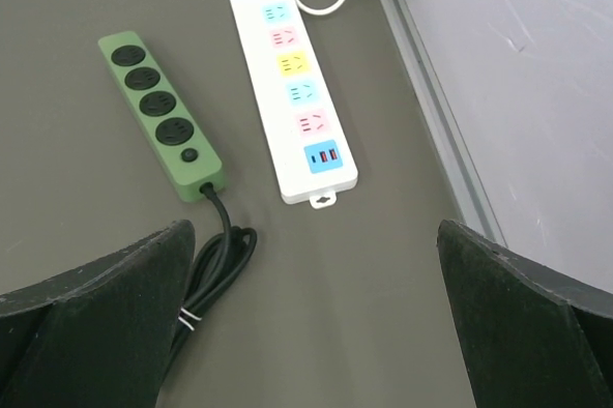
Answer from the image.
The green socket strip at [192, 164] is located twenty-six centimetres from the end effector's fingertips.
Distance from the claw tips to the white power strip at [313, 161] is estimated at twenty-six centimetres.
